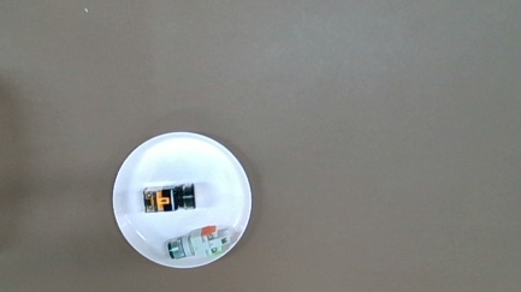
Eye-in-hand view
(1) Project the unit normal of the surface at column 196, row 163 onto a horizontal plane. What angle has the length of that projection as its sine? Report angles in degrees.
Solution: 2 deg.
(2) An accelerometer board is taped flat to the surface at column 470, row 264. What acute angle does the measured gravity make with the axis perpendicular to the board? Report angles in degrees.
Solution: 0 deg.
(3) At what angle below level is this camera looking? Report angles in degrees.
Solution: 84 deg.
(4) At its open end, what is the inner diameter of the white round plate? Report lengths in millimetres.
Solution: 171 millimetres.
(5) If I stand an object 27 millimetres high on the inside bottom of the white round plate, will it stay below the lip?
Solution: No.
